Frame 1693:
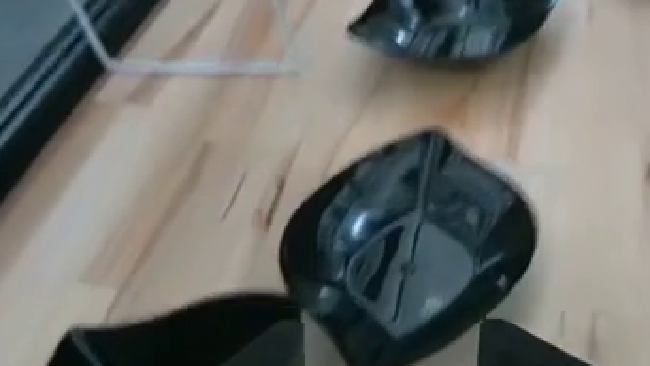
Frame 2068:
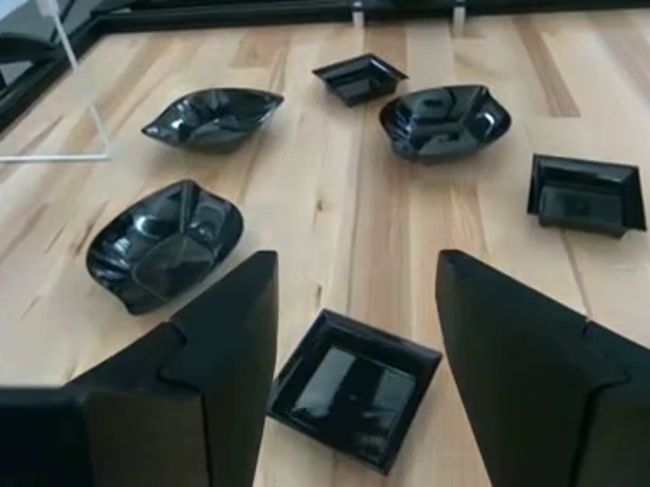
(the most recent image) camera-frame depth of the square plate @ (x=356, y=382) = 0.252 meters
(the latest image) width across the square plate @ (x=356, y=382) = 0.063 meters
